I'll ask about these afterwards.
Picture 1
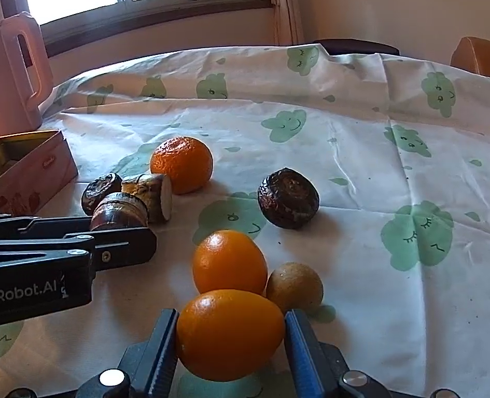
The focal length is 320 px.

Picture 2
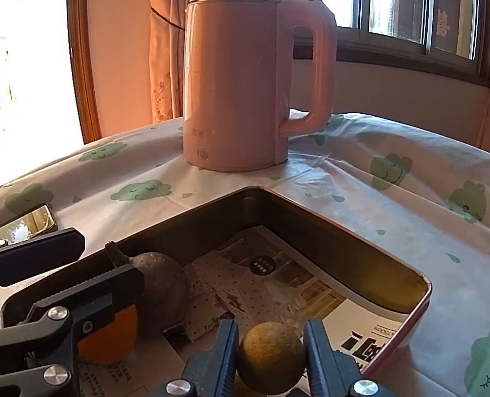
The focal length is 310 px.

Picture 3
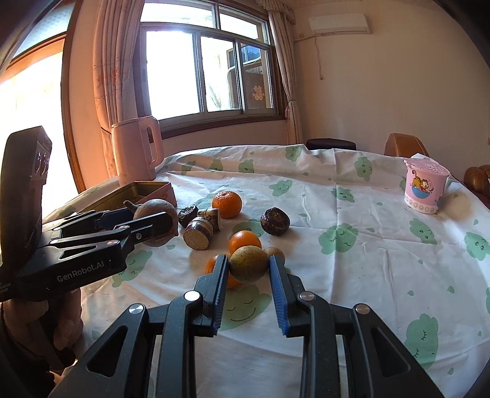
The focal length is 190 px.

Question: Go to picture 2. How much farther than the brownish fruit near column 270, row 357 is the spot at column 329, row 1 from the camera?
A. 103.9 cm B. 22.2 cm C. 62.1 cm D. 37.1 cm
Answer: A.

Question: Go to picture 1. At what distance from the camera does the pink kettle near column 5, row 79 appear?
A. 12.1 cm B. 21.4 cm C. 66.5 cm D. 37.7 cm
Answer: D.

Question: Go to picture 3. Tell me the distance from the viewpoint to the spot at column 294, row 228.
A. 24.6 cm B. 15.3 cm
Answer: A.

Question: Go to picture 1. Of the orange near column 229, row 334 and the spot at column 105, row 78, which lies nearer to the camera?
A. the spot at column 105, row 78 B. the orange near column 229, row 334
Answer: B.

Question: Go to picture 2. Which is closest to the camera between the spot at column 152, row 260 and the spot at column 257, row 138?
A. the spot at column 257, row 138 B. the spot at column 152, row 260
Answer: B.

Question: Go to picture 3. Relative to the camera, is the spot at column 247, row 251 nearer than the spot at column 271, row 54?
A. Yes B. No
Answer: A.

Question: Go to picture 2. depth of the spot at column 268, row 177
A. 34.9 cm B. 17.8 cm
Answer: A.

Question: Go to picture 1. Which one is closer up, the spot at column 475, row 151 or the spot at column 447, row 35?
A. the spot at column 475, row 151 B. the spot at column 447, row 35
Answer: A.

